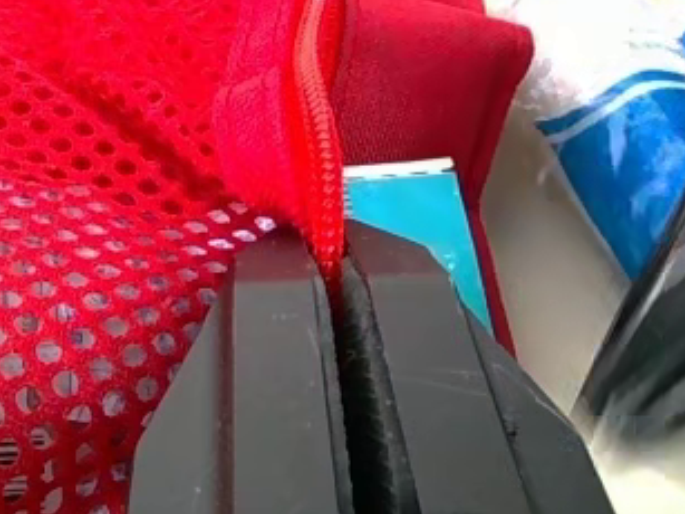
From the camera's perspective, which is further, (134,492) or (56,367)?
(56,367)

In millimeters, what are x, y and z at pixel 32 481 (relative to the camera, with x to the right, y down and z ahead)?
(-30, 21, 83)

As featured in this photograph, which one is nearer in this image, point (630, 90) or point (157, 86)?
point (157, 86)

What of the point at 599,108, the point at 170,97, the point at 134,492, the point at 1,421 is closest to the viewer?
the point at 134,492

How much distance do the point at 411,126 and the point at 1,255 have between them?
0.08 meters

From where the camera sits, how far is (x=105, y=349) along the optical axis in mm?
91

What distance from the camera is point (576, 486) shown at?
64 millimetres

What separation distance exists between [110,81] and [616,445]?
0.261 ft

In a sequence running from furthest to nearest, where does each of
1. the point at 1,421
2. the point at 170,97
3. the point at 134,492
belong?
the point at 170,97, the point at 1,421, the point at 134,492

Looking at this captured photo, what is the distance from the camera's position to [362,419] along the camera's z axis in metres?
0.07

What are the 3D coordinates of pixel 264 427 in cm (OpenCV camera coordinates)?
(-0.6, 1.2, 6.2)

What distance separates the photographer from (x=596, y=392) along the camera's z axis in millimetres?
112

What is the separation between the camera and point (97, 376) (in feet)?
0.29

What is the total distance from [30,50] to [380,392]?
8.0cm

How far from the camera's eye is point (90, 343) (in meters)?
0.09

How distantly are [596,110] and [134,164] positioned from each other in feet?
0.36

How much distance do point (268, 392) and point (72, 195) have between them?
5.1cm

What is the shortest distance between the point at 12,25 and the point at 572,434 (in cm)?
9.6

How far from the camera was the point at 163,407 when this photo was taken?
0.213 feet

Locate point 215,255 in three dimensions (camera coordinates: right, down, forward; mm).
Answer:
(-15, 0, 101)

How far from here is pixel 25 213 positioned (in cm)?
10.0

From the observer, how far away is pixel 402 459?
0.07 meters

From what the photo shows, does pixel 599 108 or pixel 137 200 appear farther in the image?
pixel 599 108
